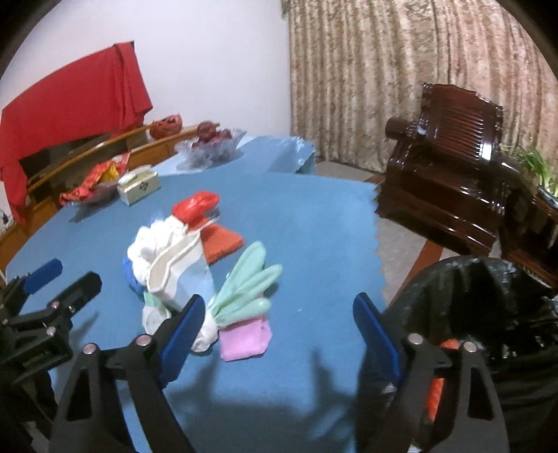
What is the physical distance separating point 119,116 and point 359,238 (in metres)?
1.422

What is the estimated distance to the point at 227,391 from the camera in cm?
14.8

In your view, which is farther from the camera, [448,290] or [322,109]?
[322,109]

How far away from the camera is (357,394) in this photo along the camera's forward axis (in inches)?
5.38

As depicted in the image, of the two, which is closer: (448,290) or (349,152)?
(448,290)

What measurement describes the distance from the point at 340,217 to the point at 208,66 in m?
1.962

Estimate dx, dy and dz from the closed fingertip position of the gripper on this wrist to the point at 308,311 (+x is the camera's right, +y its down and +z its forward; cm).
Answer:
(3.0, 4.1, 8.6)

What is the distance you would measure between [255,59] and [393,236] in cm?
211.8

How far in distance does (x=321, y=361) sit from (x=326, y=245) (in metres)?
0.168

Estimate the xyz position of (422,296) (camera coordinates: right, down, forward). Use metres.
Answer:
(0.151, 0.062, 0.184)

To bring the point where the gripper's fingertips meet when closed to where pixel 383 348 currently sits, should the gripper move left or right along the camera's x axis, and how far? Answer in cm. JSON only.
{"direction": "right", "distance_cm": 4.0}

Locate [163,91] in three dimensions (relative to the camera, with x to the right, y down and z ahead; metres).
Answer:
(-0.932, -1.181, 1.238)

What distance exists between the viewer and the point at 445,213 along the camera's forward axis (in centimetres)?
89.0

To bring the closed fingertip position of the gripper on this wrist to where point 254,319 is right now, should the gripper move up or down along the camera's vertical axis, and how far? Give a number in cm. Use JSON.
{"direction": "down", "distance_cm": 4.0}

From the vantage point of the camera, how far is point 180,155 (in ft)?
2.928

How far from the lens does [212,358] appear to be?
175mm

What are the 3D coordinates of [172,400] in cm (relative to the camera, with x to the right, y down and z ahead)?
(-9.7, 14.8, 13.5)

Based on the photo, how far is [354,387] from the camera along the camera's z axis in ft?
0.469

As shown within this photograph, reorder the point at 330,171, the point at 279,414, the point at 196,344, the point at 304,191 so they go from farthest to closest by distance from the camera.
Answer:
the point at 330,171, the point at 304,191, the point at 196,344, the point at 279,414

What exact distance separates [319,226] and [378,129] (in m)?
1.925

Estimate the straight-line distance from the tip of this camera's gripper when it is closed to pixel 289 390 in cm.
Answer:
9.5

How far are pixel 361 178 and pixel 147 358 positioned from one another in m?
2.005

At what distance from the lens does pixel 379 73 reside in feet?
4.518

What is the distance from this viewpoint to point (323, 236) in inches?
12.45

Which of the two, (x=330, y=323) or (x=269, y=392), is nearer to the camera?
(x=269, y=392)

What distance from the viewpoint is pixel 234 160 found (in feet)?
2.279

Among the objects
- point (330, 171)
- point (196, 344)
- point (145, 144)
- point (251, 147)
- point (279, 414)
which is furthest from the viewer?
point (330, 171)
